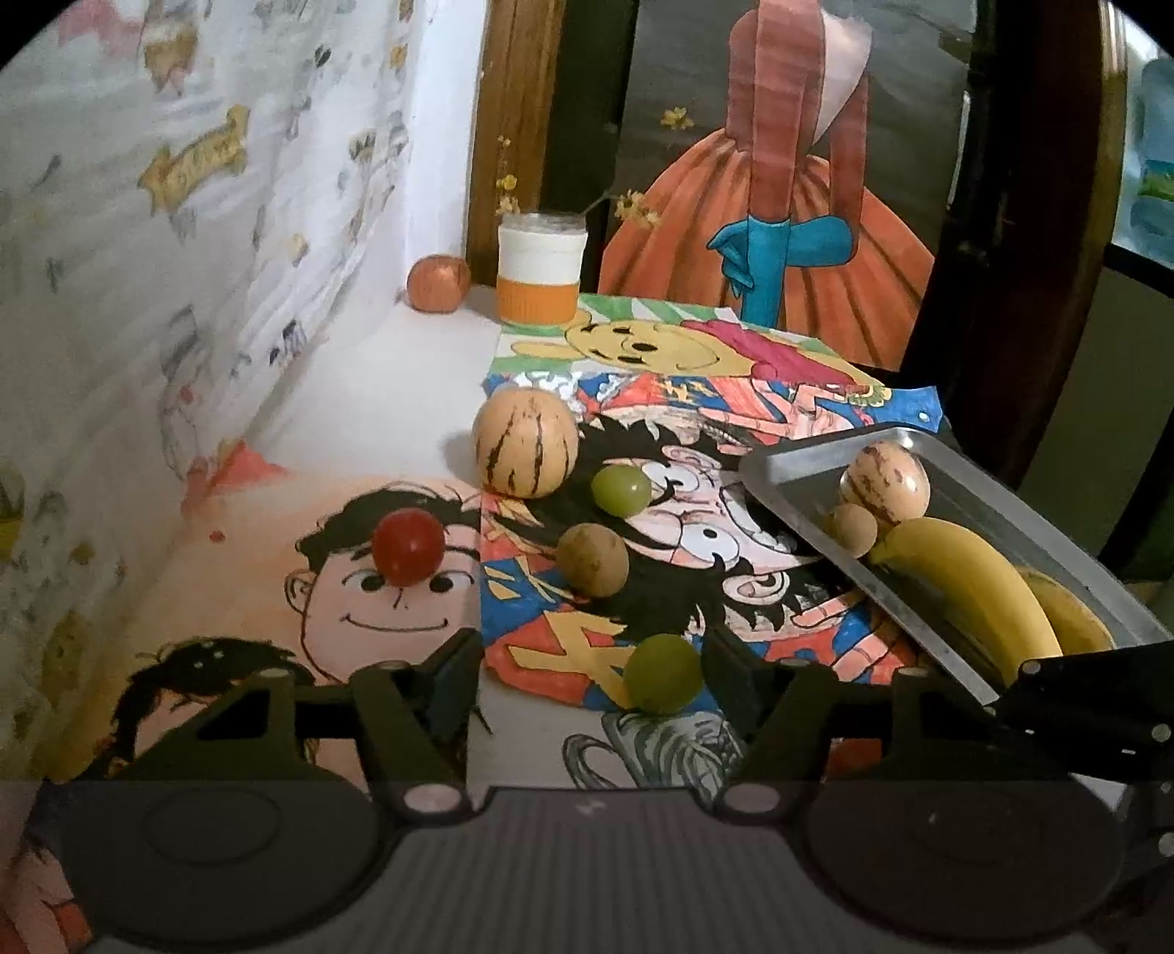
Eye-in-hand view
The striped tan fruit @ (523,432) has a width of 0.049 metres.
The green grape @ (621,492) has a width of 0.028 metres.
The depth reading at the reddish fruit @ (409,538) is 0.195 metres.
